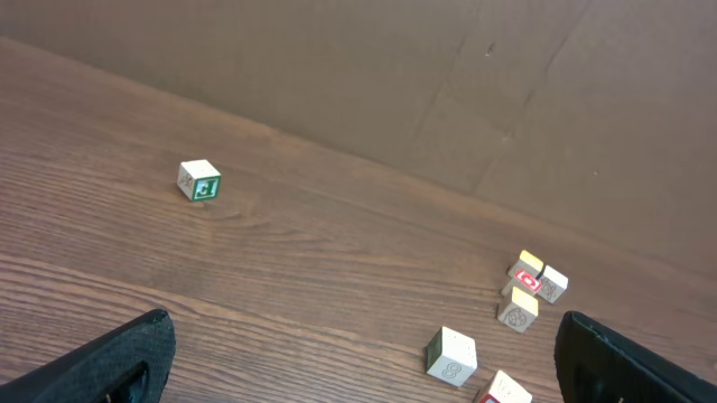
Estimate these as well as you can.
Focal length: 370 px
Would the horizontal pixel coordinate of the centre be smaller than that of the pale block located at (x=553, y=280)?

yes

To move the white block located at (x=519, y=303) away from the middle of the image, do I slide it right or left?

right

